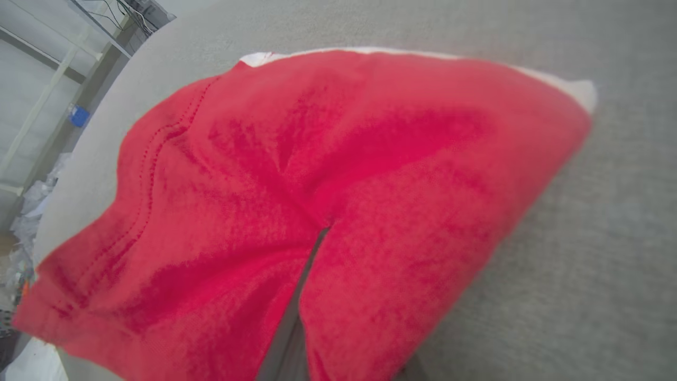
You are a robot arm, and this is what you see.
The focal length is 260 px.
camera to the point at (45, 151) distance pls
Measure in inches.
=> 57.7 inches.
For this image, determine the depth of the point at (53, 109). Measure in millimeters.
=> 1517 millimeters.
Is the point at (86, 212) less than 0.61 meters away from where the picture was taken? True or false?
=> True.
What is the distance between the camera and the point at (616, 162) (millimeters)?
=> 84 millimeters.
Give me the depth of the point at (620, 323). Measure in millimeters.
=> 67 millimeters.
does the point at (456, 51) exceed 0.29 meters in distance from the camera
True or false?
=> False.
